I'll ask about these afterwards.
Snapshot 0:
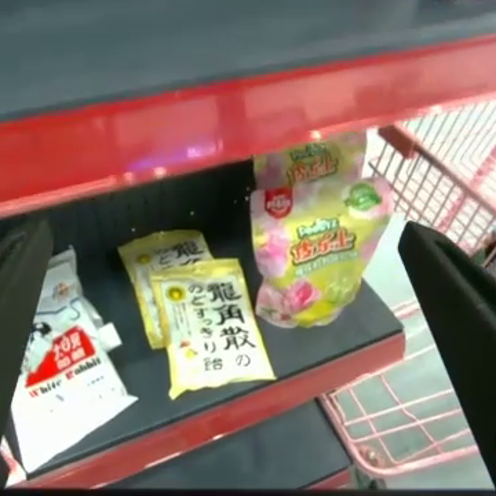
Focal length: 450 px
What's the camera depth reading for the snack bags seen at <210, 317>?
approx. 0.595m
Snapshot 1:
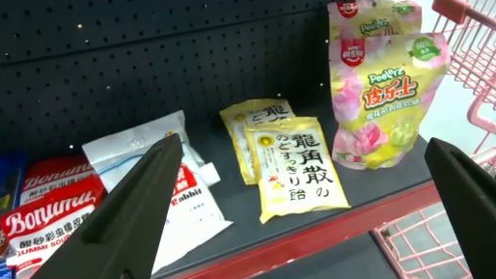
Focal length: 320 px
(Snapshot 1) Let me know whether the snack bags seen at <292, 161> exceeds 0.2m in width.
no
